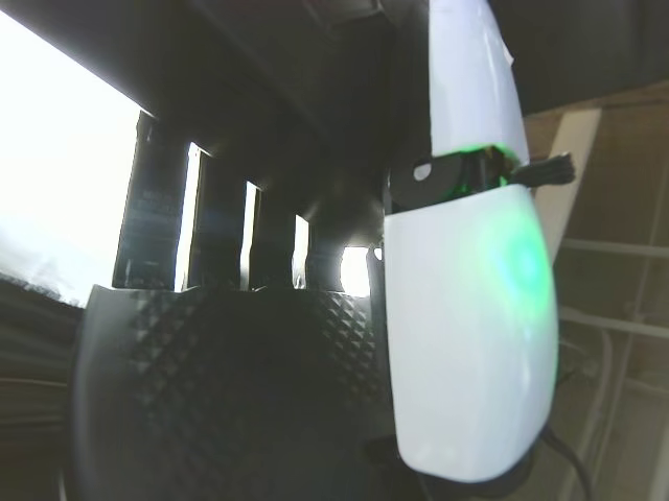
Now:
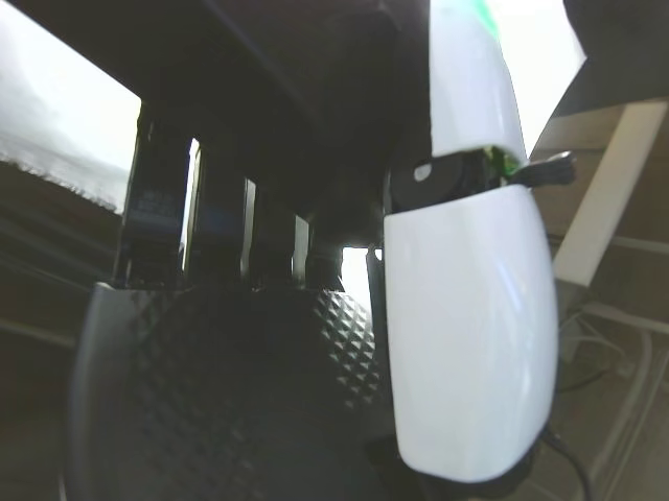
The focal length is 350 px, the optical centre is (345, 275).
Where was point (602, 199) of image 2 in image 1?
[550, 204]
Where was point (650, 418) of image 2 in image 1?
[619, 416]
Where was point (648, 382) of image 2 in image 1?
[613, 380]
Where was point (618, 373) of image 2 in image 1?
[583, 373]
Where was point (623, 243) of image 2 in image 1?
[573, 245]
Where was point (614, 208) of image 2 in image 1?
[561, 211]
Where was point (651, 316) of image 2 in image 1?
[608, 314]
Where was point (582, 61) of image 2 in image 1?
[510, 63]
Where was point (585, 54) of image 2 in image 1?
[513, 57]
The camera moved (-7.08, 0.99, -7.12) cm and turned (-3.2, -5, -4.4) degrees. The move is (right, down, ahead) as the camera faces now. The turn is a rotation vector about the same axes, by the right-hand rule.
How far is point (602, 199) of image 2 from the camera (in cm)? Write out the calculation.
In image 1: (550, 204)
Lens distortion: small
With the camera's turn undone = (550, 204) rotated by (3.2, 5, 4.4) degrees = (602, 197)
Disparity in y = 197 - 199 = -2 px, too small to triangulate
Depth by eye ≈ 183.6 cm
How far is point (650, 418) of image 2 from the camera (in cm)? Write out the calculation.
In image 1: (619, 416)
Lens distortion: too large to triangulate
Depth by eye ≈ 175.7 cm
